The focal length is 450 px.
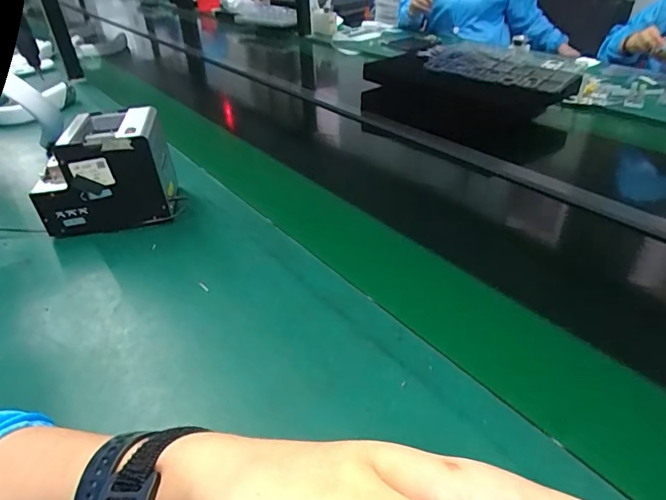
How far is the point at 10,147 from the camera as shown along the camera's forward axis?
113.4 centimetres

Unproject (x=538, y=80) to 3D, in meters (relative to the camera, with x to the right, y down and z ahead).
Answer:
(0.493, -0.406, 1.085)

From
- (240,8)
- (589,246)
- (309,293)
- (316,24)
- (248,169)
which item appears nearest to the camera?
(309,293)

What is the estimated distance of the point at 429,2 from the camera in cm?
172.4

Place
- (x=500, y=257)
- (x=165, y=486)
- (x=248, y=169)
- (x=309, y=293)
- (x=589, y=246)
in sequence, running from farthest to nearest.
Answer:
(x=500, y=257) > (x=589, y=246) > (x=248, y=169) > (x=309, y=293) > (x=165, y=486)

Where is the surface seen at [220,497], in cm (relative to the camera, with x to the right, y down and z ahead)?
(-3.7, 8.2, 14.9)

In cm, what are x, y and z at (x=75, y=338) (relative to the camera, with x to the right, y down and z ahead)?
(-30.1, 10.3, 52.8)

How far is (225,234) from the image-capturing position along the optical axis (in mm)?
697

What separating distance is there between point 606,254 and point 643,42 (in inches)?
27.52

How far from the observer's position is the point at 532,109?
43.38 inches

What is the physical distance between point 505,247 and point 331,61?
1009 mm

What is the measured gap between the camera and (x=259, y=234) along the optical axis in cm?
67.2

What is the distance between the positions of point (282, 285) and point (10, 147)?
972mm

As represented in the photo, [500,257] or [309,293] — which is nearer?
[309,293]

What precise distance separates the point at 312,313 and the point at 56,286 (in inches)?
14.01

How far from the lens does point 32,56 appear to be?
760 millimetres

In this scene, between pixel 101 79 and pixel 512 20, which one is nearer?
pixel 101 79

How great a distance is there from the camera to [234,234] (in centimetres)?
68.9

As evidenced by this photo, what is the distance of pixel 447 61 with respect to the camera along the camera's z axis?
118.8 cm

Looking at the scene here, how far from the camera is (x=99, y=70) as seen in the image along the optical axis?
5.699ft

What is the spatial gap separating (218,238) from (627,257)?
126.3 centimetres

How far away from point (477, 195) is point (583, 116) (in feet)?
1.401

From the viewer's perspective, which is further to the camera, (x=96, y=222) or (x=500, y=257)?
(x=500, y=257)
